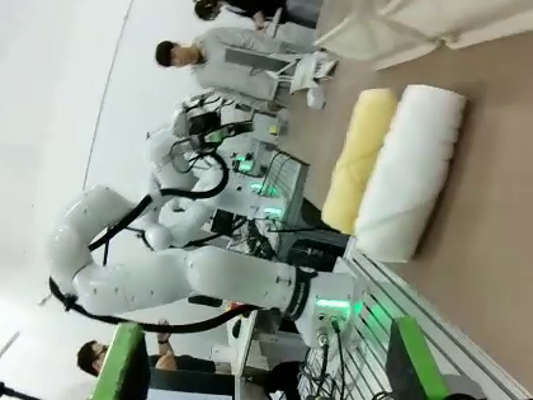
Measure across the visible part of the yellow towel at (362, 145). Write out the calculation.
Actual size: about 22.3 cm
Edge pixels: (334, 226), (382, 88)
Size in pixels = sqrt((382 - 334)^2 + (226 - 88)^2) = 146 px
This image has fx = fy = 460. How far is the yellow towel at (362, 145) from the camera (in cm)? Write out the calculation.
Depth = focal length * actual size / size in pixels = 460 * 22.3 / 146 = 70.3 cm
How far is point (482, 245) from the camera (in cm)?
42.9
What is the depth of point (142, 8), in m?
4.89
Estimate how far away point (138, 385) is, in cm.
11.9
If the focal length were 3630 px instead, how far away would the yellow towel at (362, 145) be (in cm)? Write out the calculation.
Depth = focal length * actual size / size in pixels = 3630 * 22.3 / 146 = 554.4 cm
